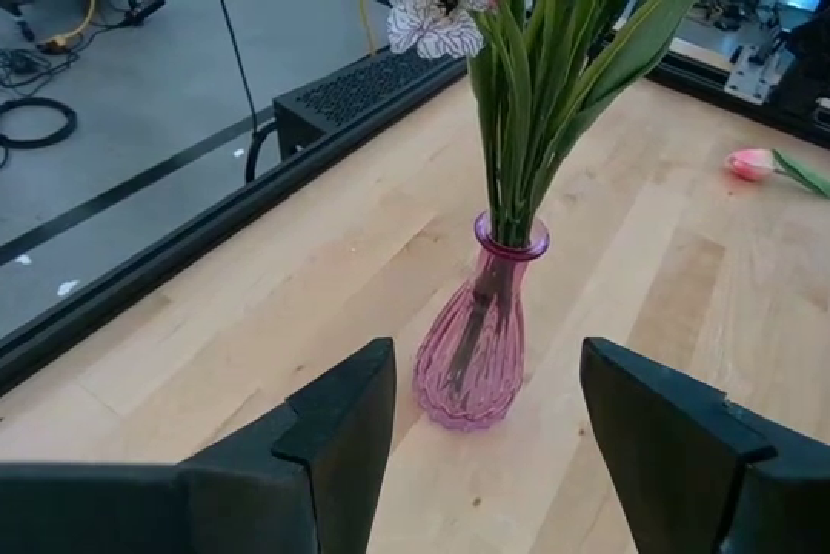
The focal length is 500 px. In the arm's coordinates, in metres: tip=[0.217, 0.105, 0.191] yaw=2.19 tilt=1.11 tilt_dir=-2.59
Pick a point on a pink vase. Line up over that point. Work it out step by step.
Pink vase: at (478, 347)
Going straight down, the gripper lands: below the picture
Gap right in the picture ~ 0.027 m
Gap up in the picture ~ 0.105 m
Picture right, in the arm's axes = (cos(yaw), sin(yaw)) = (cos(2.19), sin(2.19)) = (-0.580, 0.814)
Picture up, in the arm's axes = (-sin(yaw), cos(yaw)) = (-0.814, -0.580)
Move = gap right * picture right + gap up * picture up = 0.027 * (-0.580, 0.814) + 0.105 * (-0.814, -0.580) = (-0.101, -0.039) m
Goal = tip + move = (0.217, 0.105) + (-0.101, -0.039) = (0.116, 0.066) m
Length of the move = sqrt((-0.101)**2 + (-0.039)**2) = 0.108 m
Lined up before the move (within 0.02 m)? 0.108 >= 0.02, so no
